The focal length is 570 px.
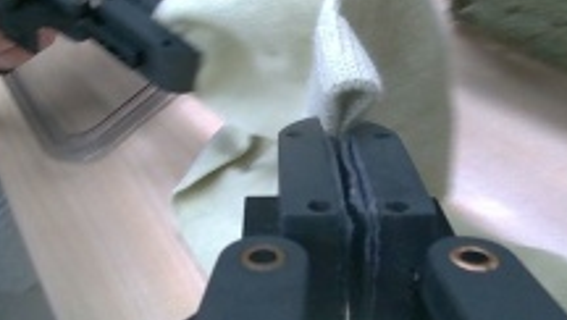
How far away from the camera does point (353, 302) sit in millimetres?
83

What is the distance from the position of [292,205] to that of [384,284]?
1.6 centimetres

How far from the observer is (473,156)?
0.20 m

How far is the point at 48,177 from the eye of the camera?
0.28 m

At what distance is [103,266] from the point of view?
0.23 m

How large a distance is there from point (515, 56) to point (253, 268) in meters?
0.18

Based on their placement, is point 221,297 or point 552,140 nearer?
point 221,297

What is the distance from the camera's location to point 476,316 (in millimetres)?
61

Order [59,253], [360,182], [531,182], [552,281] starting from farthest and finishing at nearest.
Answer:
1. [59,253]
2. [531,182]
3. [552,281]
4. [360,182]

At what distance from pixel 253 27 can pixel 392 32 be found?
0.174ft

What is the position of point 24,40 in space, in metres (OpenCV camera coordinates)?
(-0.091, -0.042, 0.198)

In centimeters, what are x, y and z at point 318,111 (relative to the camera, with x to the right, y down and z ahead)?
(0.7, -1.0, 11.3)

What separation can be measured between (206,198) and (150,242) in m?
0.03

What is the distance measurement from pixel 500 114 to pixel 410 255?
5.66 inches

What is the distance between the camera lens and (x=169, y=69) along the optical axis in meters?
0.19

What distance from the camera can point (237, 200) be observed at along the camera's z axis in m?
0.22

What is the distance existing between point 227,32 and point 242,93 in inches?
0.87

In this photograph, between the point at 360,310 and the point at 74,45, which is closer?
the point at 360,310

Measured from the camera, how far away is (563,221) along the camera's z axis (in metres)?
0.17

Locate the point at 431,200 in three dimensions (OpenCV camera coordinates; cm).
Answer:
(2.0, 0.6, 7.9)

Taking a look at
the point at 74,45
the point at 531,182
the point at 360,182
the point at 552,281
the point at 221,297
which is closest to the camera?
the point at 221,297

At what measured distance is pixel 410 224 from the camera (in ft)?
0.25

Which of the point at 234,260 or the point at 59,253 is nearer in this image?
the point at 234,260
